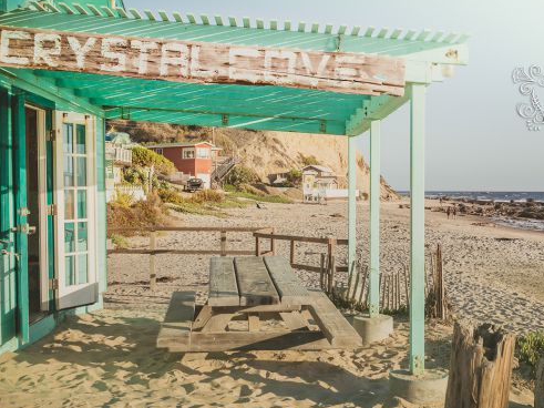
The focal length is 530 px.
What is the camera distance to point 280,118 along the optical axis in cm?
681

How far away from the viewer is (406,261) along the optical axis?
1407 cm

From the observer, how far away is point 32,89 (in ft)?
17.2

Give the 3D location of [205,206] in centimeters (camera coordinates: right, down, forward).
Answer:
(-335, 14, 2728)

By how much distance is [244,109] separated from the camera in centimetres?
643

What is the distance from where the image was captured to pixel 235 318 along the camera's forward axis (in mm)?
6204

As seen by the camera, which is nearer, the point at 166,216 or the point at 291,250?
the point at 291,250

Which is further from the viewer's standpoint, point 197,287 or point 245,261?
point 197,287

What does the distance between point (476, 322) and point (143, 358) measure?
4767 millimetres

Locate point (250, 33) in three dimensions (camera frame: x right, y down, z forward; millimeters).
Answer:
(-157, -1317, 4095)

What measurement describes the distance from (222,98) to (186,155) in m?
37.2

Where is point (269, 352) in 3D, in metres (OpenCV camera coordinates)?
(-0.02, 1.47, 5.25)

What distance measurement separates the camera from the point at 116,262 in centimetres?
1239

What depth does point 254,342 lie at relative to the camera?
4.43 m

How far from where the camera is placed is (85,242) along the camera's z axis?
251 inches

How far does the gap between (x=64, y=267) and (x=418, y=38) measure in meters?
4.41

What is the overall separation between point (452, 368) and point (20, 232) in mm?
4029

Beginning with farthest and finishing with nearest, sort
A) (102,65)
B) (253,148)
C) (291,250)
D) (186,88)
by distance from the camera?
(253,148) > (291,250) > (186,88) > (102,65)

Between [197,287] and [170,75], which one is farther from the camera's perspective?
[197,287]

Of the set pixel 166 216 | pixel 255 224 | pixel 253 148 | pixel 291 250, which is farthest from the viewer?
pixel 253 148

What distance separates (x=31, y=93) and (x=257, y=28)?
249cm

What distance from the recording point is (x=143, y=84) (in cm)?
543

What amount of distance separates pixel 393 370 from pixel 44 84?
4.29 metres
